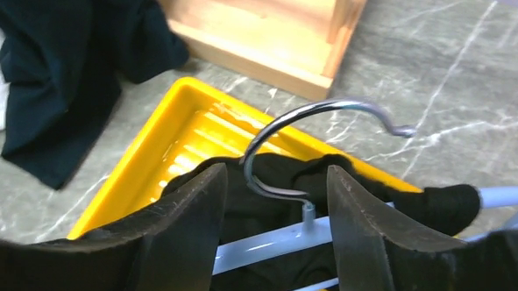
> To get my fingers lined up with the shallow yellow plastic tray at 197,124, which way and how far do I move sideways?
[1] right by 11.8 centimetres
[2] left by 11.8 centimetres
2
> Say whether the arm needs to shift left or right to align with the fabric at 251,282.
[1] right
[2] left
2
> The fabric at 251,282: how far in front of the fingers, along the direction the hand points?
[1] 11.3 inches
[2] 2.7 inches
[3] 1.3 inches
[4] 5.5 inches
3
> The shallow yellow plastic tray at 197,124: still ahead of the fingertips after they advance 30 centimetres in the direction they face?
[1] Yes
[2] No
2
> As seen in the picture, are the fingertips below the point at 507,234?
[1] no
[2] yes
1
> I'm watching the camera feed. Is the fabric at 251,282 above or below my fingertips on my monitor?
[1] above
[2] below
2
